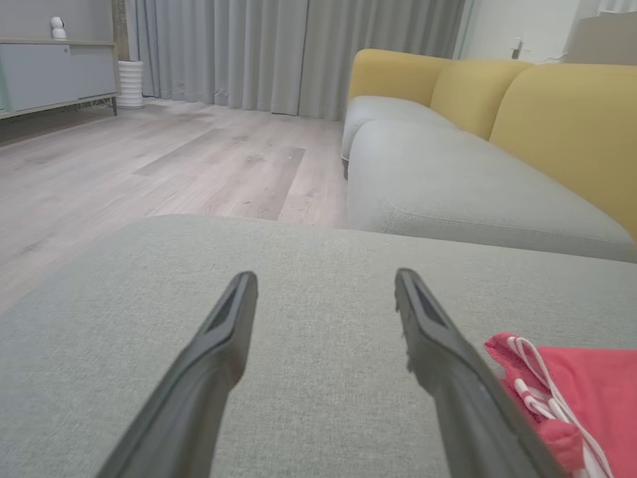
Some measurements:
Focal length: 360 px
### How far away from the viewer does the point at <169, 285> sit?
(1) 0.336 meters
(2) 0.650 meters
1

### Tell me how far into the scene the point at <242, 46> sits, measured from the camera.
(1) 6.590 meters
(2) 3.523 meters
2

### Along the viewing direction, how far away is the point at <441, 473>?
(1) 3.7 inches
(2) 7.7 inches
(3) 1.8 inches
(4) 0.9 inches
2

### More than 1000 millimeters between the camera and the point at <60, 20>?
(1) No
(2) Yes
2

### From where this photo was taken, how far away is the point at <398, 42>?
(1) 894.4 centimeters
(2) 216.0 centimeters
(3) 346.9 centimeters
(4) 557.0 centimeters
3

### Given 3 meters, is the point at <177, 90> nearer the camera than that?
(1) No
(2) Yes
1

